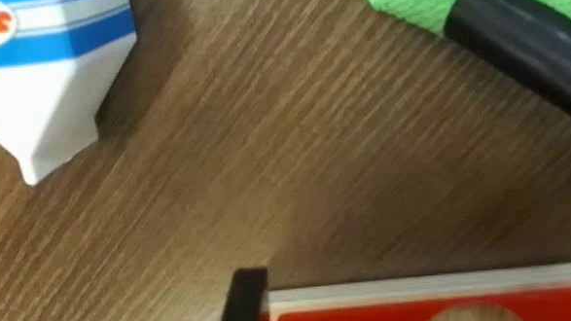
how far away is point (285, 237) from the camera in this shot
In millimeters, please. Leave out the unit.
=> 219
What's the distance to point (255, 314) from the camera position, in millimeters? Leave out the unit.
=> 132
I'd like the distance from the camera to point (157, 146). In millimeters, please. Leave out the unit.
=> 217
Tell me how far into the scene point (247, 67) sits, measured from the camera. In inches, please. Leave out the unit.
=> 8
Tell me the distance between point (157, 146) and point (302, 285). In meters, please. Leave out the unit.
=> 0.06
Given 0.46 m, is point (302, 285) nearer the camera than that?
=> Yes
